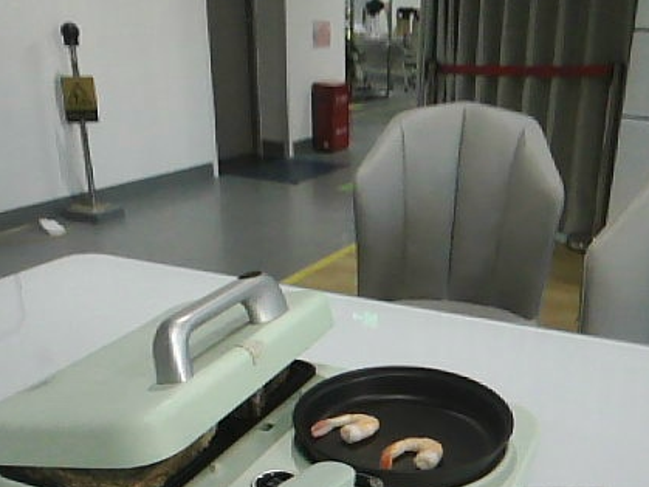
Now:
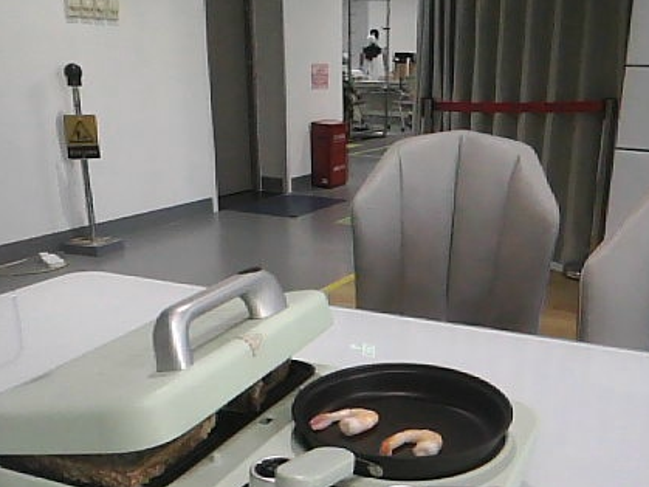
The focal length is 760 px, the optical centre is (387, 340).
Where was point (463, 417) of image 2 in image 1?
[465, 424]
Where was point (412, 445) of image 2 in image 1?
[413, 455]
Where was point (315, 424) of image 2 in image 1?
[316, 430]
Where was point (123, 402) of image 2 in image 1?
[123, 419]
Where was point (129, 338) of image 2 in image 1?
[129, 342]
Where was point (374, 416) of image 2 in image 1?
[374, 422]
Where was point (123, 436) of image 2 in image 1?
[123, 452]
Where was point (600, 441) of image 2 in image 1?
[600, 442]
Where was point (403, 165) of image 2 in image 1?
[406, 139]
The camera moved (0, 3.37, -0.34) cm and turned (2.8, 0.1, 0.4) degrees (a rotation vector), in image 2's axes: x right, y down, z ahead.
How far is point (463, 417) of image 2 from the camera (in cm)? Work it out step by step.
In image 1: (465, 424)
Lens distortion: small
With the camera's turn undone = (465, 424) rotated by (-2.8, -0.1, -0.4) degrees = (465, 461)
Shift in y = 461 - 417 = 44 px
Pixels from centre = 461 - 340 = 121 px
Depth = (focal length * move down - pixels from centre * move ahead) / shift = (760 * 3.37 - 121 * (-0.34)) / 44 = (2561.2 - (-41.14)) / 44 = 2602.34 / 44 = 59.1 cm
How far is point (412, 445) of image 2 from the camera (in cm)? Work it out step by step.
In image 1: (413, 455)
Lens distortion: small
With the camera's turn undone = (413, 455) rotated by (-2.8, -0.1, -0.4) degrees = (413, 493)
Shift in y = 493 - 445 = 48 px
Pixels from centre = 493 - 340 = 153 px
Depth = (focal length * move down - pixels from centre * move ahead) / shift = (760 * 3.37 - 153 * (-0.34)) / 48 = (2561.2 - (-52.02)) / 48 = 2613.22 / 48 = 54.4 cm
